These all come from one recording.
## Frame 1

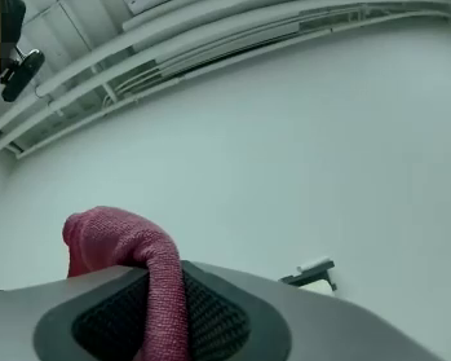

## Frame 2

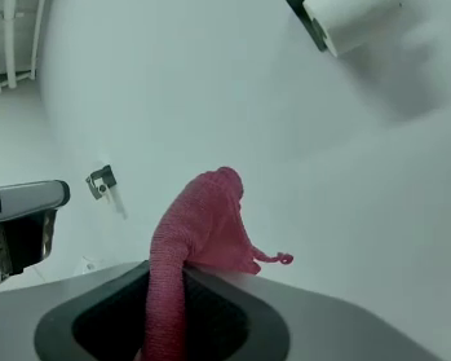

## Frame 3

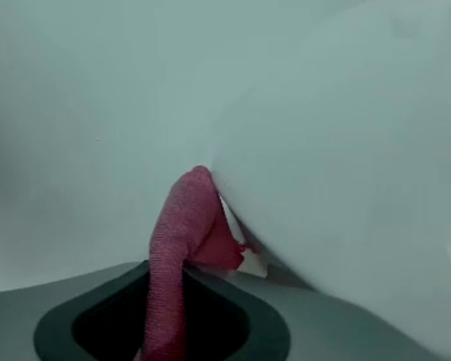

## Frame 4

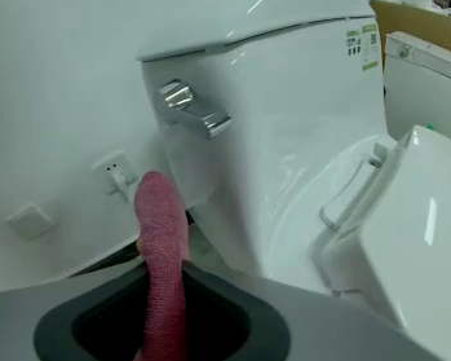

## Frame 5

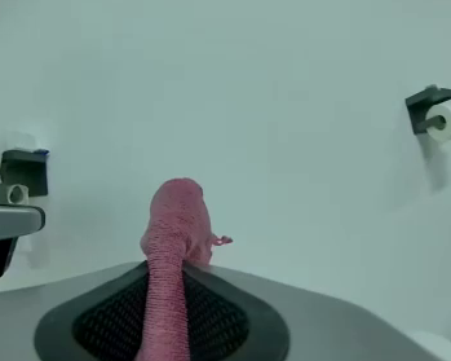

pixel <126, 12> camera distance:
14.6 in.
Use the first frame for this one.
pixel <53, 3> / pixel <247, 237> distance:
81.4 in.
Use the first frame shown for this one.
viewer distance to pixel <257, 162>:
37.3 in.
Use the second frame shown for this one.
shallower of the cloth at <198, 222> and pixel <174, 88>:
The cloth at <198, 222>.
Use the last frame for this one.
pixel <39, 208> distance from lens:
5.2 in.
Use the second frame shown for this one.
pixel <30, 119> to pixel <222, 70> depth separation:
35.9 in.
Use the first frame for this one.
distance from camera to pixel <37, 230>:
34.9 in.
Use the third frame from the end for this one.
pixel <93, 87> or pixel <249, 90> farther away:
Pixel <249, 90>.
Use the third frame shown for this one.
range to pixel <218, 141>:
12.2 in.
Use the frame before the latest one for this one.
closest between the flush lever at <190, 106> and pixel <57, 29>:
The flush lever at <190, 106>.
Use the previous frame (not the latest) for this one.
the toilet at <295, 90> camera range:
6.9 in.
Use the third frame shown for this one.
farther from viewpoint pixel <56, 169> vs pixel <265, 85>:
Pixel <265, 85>.
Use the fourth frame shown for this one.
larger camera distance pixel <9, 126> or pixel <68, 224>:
Pixel <68, 224>.
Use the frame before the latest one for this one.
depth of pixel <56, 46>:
8.0 in.
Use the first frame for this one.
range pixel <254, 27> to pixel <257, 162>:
45.1 in.
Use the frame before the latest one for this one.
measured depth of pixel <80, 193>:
14.8 in.
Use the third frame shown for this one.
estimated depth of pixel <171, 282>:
3.5 in.
